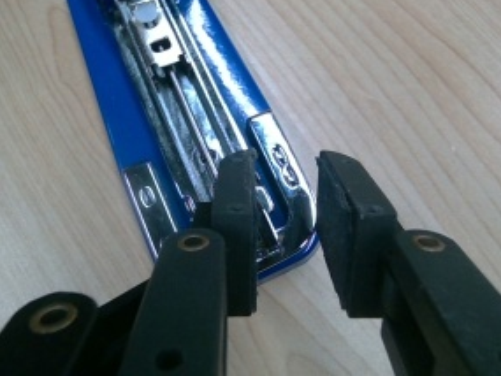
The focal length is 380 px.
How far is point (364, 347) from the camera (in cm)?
12.6
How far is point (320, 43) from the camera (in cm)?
15.5
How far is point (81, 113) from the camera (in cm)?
14.0
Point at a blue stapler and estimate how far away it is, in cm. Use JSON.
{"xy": [187, 115], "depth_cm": 12.7}
